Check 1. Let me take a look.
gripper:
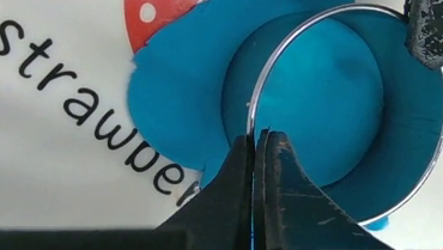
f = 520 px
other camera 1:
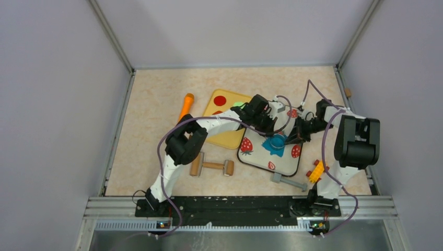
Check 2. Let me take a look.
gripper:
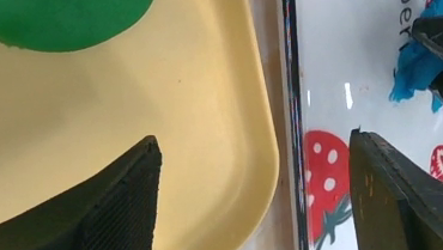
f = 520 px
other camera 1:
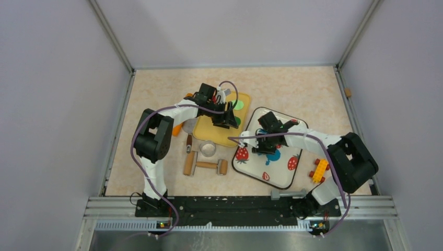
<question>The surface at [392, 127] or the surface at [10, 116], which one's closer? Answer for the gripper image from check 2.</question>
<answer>The surface at [10, 116].</answer>
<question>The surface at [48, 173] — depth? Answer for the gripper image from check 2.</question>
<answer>Approximately 167 mm.</answer>
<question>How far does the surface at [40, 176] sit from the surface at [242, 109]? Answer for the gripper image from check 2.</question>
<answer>Approximately 81 mm.</answer>
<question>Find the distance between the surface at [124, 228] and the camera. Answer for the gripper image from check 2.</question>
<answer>Approximately 107 mm.</answer>
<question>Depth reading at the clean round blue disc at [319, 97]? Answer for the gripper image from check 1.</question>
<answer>Approximately 185 mm.</answer>
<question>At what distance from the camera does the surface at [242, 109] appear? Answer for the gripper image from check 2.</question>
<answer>Approximately 210 mm.</answer>
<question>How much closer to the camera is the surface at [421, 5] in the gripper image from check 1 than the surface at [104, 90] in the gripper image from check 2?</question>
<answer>32 mm.</answer>
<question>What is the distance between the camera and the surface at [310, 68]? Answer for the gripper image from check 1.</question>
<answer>Approximately 183 mm.</answer>
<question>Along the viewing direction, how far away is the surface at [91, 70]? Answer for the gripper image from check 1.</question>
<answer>Approximately 166 mm.</answer>
